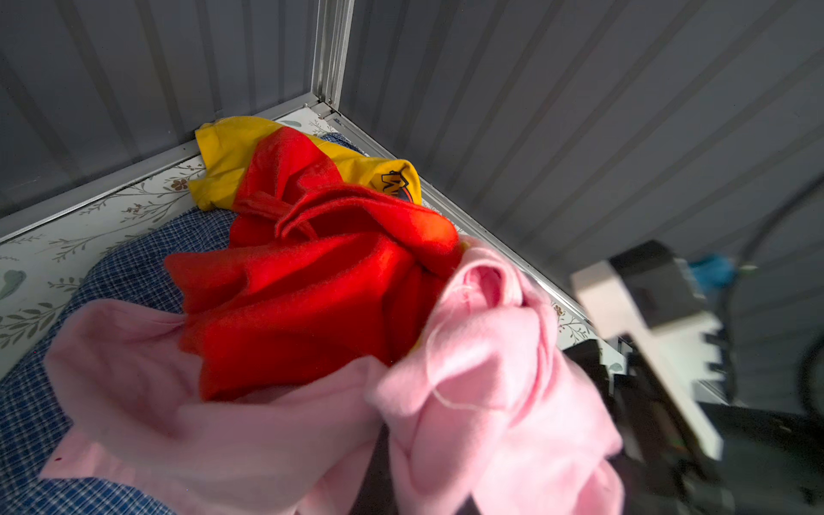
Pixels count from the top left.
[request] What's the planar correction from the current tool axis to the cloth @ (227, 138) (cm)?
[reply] Left 22.2 cm, up 5.0 cm.
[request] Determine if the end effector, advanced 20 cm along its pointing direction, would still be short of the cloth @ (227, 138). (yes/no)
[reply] Yes.
